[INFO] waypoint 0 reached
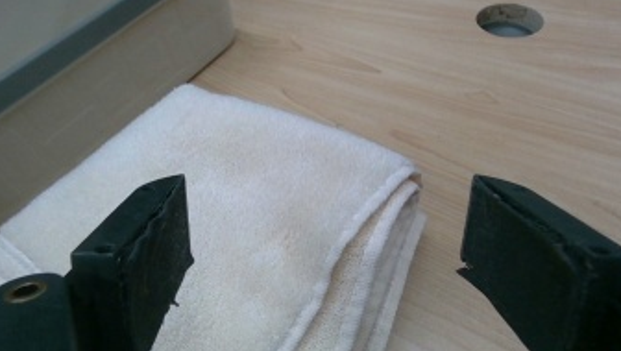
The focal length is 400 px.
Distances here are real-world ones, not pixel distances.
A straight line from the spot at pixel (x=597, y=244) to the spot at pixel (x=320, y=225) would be 108 mm long.
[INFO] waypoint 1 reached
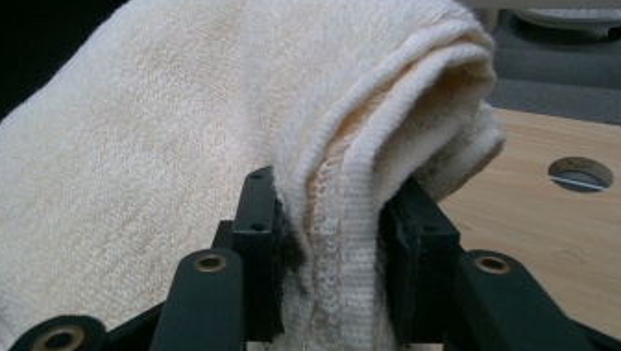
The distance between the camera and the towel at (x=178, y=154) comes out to 113 mm.
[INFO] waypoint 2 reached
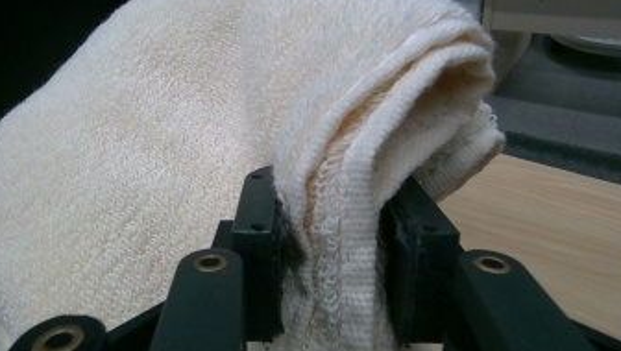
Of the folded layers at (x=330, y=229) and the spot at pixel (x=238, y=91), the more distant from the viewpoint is the spot at pixel (x=238, y=91).
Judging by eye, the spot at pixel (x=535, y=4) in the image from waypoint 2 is 1213 mm from the camera.
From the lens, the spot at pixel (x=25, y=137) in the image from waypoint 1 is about 124 mm away.
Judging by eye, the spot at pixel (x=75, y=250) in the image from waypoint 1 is 103 mm from the camera.
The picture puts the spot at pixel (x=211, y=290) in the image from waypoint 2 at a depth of 61 mm.
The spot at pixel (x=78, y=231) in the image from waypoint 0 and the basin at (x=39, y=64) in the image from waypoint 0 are 104 mm apart.
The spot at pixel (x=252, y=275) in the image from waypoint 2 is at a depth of 74 mm.
